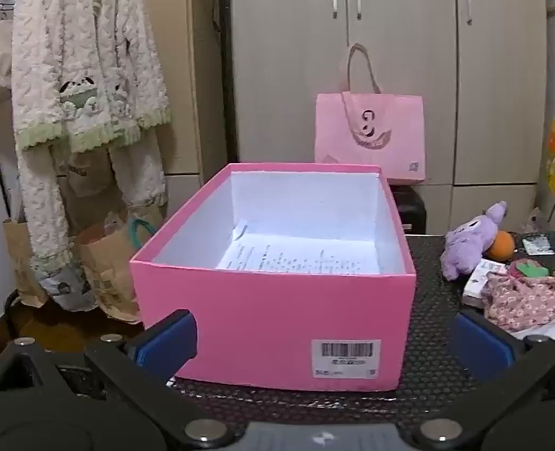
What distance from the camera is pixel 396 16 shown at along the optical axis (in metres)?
1.059

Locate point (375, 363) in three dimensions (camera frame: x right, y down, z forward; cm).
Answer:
(7.1, 10.3, 28.0)

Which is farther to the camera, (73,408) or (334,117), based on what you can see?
(334,117)

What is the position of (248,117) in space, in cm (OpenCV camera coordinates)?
(-9.3, -33.5, 121.7)

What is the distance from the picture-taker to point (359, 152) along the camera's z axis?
1.097m

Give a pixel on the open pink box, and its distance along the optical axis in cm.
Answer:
(273, 313), 27.6 cm

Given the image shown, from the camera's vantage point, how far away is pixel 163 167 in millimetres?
1420

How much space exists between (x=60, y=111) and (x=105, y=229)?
477 mm

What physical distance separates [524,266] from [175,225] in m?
0.361

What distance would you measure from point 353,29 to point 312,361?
3.528 ft

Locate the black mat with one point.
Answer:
(429, 318)

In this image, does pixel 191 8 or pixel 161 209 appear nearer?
pixel 191 8

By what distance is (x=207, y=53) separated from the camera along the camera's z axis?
1360mm

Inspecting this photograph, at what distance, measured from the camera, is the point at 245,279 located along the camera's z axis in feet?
0.886

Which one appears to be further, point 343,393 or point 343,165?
point 343,165

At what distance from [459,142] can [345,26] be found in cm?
51.8

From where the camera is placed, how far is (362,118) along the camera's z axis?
1101mm

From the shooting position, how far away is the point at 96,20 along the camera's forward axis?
95.6 cm

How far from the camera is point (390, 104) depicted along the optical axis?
1089 millimetres
